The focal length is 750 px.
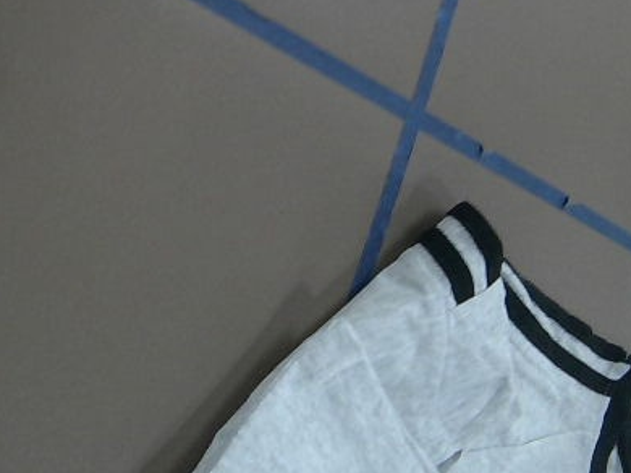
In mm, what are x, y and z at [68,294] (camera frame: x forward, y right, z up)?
(278, -93, -22)

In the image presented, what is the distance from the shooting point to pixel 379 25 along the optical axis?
36.3 centimetres

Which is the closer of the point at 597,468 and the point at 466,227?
the point at 466,227

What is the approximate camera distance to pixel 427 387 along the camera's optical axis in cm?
37.5

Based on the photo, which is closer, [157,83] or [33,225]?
[33,225]

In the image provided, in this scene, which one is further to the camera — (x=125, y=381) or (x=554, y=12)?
(x=554, y=12)

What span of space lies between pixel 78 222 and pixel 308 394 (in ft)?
0.422

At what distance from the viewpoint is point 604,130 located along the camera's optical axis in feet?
1.557

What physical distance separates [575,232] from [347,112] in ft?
0.621

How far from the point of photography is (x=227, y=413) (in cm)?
32.6

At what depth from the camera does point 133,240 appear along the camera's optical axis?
293mm

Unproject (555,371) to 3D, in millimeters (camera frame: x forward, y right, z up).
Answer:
(437, 133, -75)

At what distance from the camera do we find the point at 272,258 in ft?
1.097

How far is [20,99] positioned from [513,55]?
277mm

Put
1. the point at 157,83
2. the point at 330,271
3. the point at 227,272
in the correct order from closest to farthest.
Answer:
the point at 157,83
the point at 227,272
the point at 330,271

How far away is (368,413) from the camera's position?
353 mm

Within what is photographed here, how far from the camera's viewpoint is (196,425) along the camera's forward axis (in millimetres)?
318

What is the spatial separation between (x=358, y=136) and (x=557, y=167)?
153 millimetres

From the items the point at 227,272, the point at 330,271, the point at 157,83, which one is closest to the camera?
the point at 157,83

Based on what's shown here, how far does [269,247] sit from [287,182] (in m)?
0.030

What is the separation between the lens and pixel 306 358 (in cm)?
33.7

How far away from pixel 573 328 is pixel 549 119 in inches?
4.75

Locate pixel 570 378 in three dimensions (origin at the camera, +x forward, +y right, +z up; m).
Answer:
(0.446, 0.144, -0.080)
